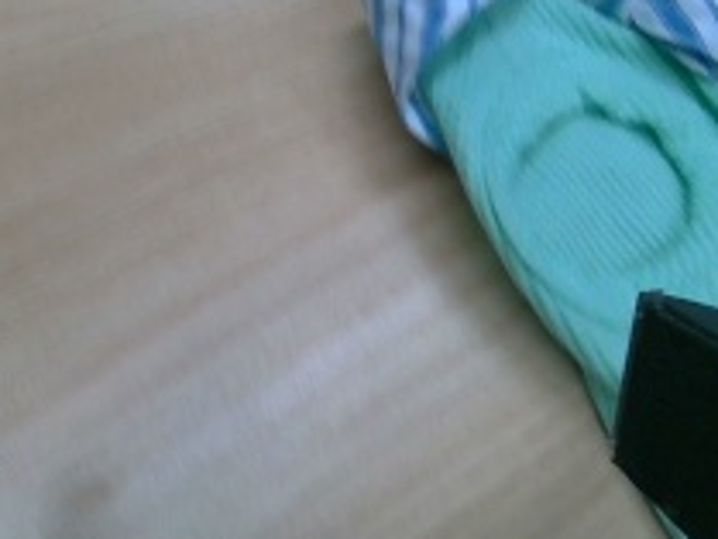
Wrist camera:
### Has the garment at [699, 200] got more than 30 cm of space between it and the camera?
no

